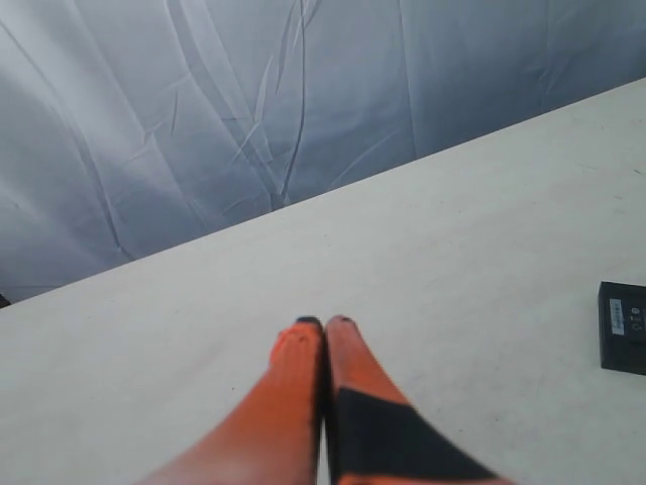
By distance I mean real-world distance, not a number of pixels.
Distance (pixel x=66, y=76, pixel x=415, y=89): 0.517 m.
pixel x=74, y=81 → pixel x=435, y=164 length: 0.508 m.
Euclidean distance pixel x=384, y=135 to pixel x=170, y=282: 0.440 m.
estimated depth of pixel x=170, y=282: 0.639 m.
